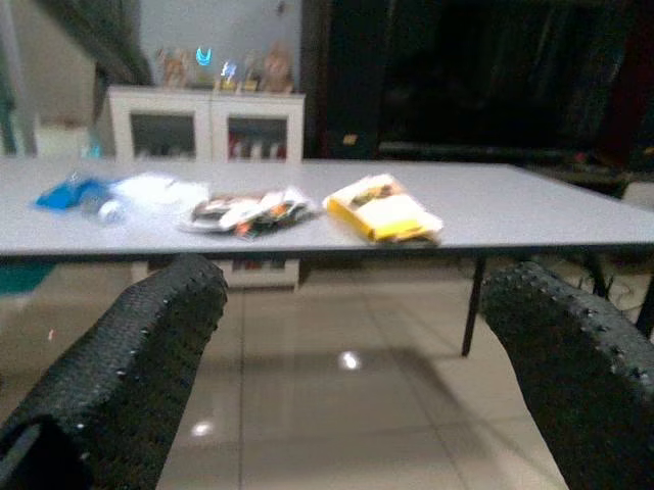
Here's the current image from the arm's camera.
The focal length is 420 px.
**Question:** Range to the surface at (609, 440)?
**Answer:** 6.3 cm.

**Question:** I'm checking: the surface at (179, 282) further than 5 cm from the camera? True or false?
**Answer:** True.

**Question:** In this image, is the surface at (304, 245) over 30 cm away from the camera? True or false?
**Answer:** True.

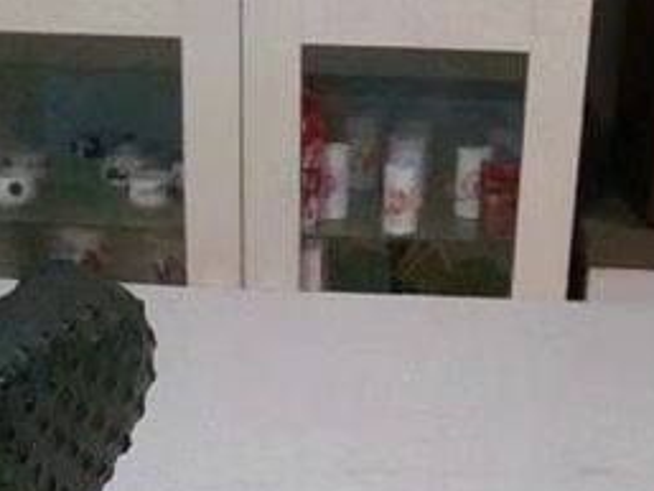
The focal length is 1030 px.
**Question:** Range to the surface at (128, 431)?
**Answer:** 10.5 cm.

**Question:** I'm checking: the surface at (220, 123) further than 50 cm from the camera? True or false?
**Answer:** True.

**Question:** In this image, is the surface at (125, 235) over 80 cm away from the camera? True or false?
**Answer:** True.

